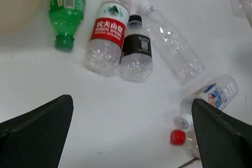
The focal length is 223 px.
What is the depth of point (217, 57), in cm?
64.8
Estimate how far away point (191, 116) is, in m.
0.450
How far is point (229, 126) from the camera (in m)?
0.091
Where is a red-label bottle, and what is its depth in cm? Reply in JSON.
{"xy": [108, 25], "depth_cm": 39.5}
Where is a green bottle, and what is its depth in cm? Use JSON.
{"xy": [67, 0], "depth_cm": 36.9}
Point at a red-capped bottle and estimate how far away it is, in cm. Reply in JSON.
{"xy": [178, 136], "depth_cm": 44.2}
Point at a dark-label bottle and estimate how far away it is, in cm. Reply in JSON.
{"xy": [136, 45], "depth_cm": 41.8}
